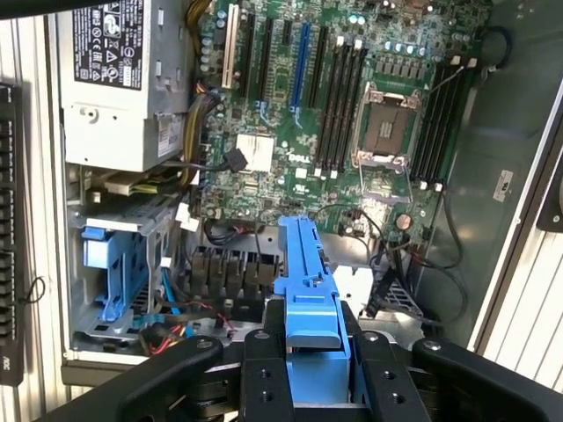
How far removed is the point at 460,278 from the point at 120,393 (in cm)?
39.3

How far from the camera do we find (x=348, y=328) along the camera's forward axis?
119 millimetres

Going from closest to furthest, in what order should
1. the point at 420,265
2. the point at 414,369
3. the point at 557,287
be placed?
the point at 414,369, the point at 420,265, the point at 557,287

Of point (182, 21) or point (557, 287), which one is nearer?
point (182, 21)

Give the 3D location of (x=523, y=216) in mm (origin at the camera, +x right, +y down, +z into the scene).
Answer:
(217, 2, 306)

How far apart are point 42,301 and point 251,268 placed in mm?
346

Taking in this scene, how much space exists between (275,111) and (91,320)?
0.310m

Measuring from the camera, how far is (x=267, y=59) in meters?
0.390

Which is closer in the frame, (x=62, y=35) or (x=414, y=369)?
(x=414, y=369)

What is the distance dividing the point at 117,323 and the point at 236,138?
0.812ft

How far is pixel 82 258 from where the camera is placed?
33.6 centimetres

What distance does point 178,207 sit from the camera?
39.1 centimetres

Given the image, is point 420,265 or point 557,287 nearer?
point 420,265

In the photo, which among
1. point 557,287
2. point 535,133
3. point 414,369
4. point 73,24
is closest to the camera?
point 414,369

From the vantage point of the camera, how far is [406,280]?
49.8cm

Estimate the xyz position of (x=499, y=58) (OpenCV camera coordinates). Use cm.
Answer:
(23.7, -17.0, 37.2)

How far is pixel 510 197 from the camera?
32.6 centimetres

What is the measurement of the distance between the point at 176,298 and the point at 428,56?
406mm

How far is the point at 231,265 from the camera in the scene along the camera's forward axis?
0.396m

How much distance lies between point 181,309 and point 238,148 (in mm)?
198

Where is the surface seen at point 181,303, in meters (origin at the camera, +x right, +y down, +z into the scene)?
(-0.101, 0.091, 0.352)

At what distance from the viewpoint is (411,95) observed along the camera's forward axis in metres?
0.418

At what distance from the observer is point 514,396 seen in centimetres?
8.1
